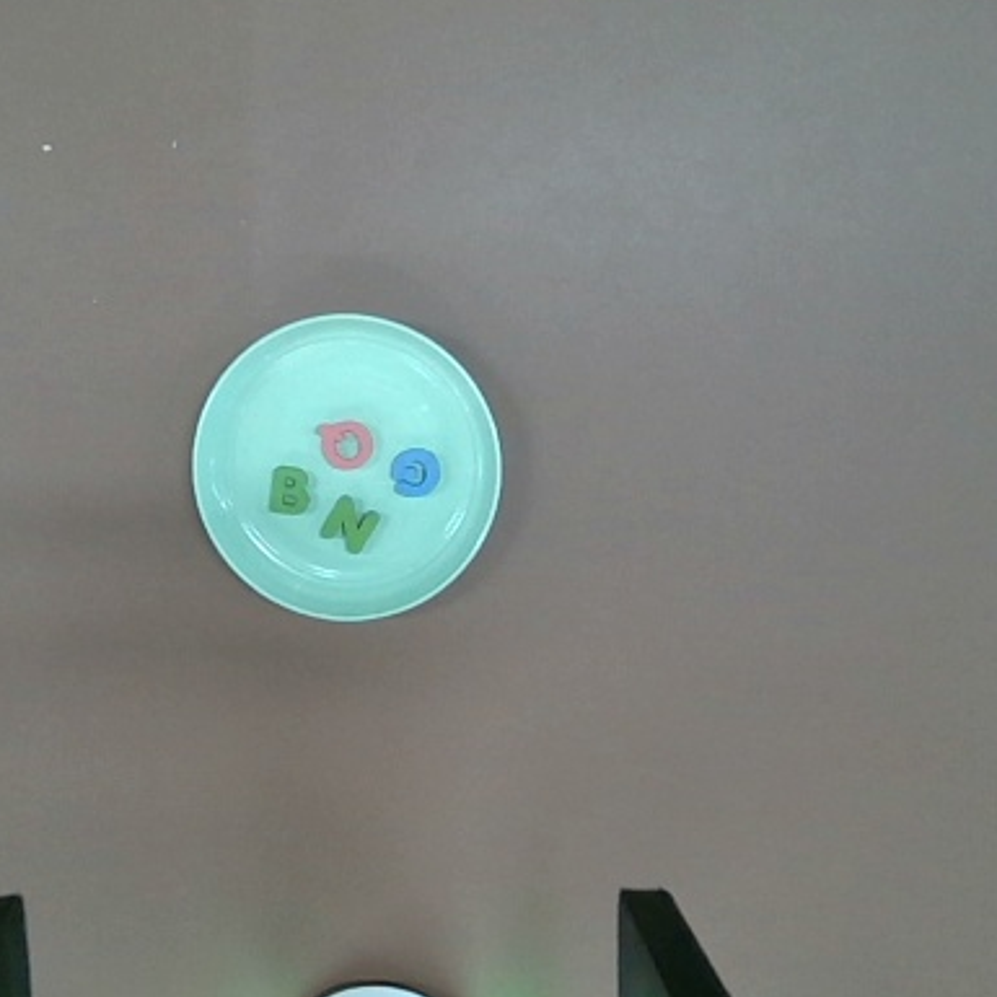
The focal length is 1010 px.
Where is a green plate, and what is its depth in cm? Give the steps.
Position in the image: (345, 444)
Endpoints: (195, 468), (501, 468)
Apparent size = 501 - 195 = 306 px
True size ≈ 19.8 cm
Distance from the camera = focal length × true size / apparent size = 1010 × 19.8 / 306 = 65.4 cm
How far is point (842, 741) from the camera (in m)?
0.692
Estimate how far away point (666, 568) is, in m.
0.672
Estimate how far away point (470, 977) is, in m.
0.750
